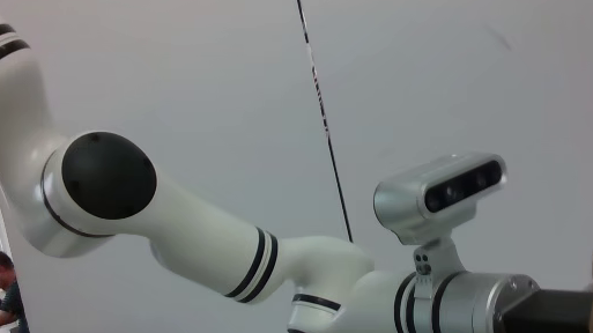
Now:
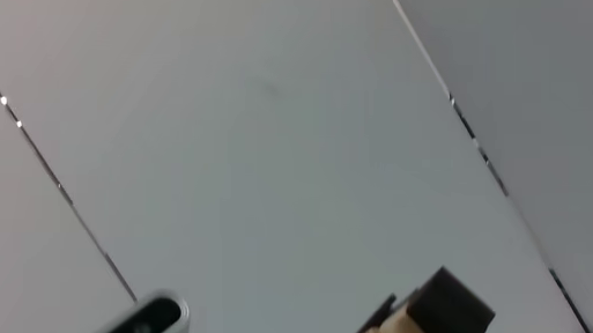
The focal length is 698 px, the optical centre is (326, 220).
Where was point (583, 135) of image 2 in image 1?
out of view
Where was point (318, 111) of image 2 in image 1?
[535, 79]
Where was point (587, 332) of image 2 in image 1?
out of view
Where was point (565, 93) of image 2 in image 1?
out of view
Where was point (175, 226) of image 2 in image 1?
[389, 132]
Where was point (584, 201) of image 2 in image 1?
out of view
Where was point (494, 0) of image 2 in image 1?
out of view
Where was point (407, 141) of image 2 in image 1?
out of view
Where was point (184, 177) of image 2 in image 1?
[410, 96]
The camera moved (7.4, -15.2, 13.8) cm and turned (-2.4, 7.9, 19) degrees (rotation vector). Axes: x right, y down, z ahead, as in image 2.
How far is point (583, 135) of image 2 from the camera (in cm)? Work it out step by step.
Match in image 1: out of view, so can't triangulate
Depth ≈ 65.6 cm
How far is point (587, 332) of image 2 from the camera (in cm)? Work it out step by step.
Match in image 1: out of view, so can't triangulate
Depth ≈ 83.6 cm
